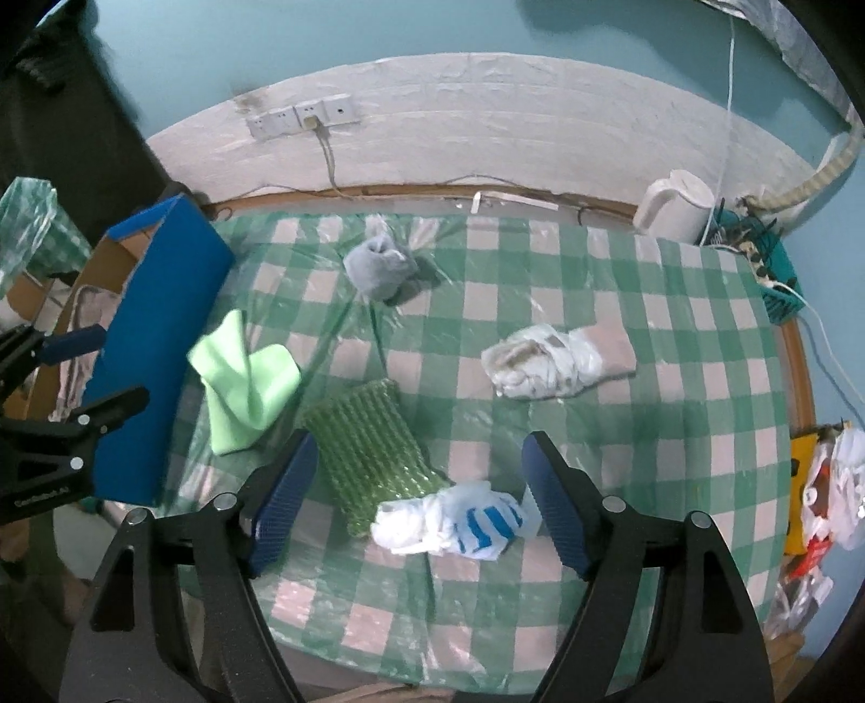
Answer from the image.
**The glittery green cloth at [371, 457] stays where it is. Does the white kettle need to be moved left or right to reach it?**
left

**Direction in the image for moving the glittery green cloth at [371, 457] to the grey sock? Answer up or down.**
up

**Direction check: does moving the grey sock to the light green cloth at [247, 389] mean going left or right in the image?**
left

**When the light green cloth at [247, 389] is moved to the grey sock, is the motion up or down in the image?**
up

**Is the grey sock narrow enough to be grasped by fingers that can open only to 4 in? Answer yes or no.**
yes

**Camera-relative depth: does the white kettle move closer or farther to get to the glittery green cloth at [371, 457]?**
closer

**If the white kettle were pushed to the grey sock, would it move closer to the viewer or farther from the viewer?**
closer

